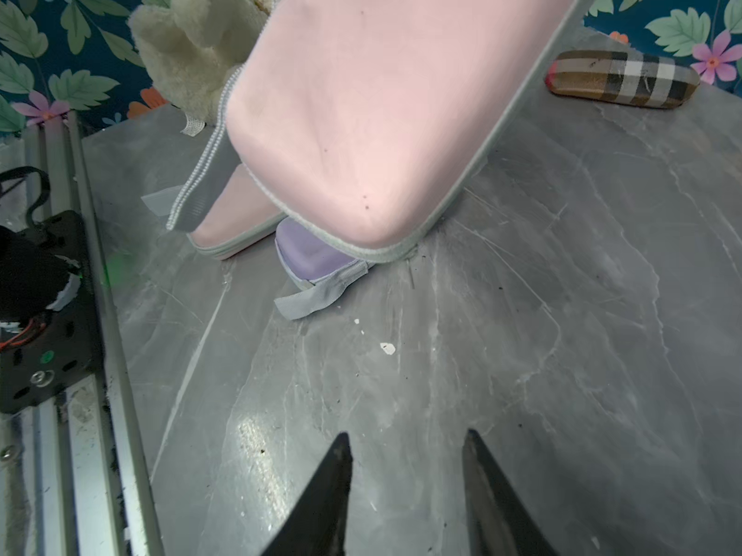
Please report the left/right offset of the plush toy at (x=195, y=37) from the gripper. From here, 0.228 meters to the left.
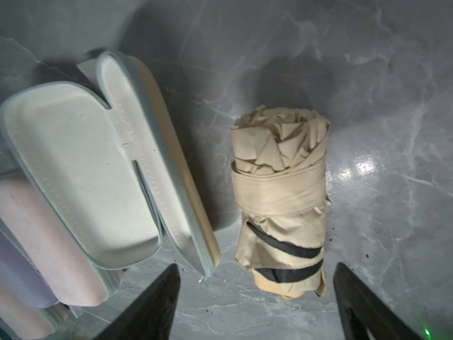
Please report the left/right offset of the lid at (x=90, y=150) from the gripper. From here, 0.162 meters to the left.
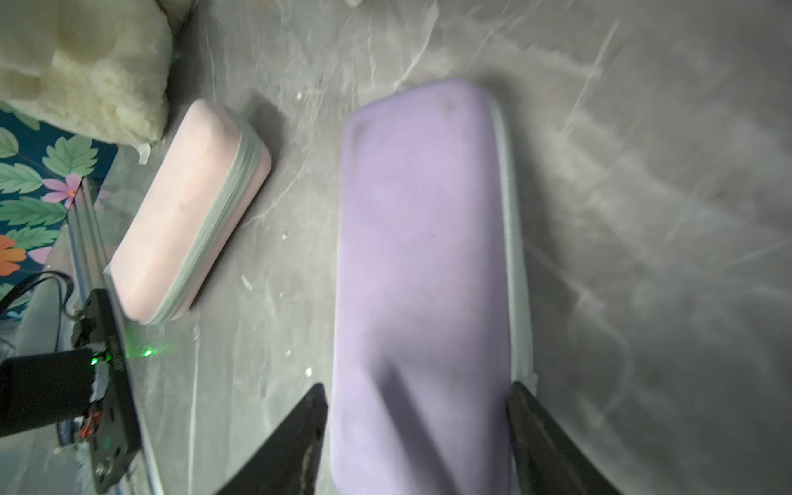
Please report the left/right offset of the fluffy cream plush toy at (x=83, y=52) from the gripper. From here, 0.309 meters to the left.
